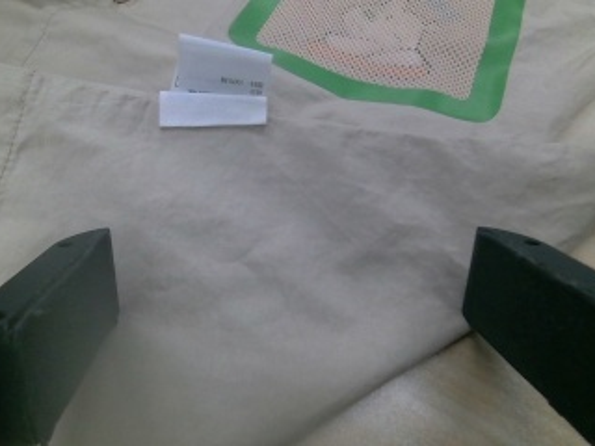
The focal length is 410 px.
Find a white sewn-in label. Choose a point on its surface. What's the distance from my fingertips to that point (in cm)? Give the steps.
Where the fingertips would meet: at (286, 246), depth ≈ 11.2 cm
White sewn-in label: at (224, 69), depth ≈ 11.4 cm
Ahead = object depth - fingertip depth = 11.4 - 11.2 = 0.2 cm
Right of the fingertips ≈ -1.7 cm
Down from the fingertips ≈ -5.0 cm
Total distance = √(ahead² + right² + down²) = √(0.2² + (-1.7)² + (-5.0)²) = 5.3 cm
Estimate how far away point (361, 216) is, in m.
0.106
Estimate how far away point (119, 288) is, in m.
0.098
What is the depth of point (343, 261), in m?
0.101
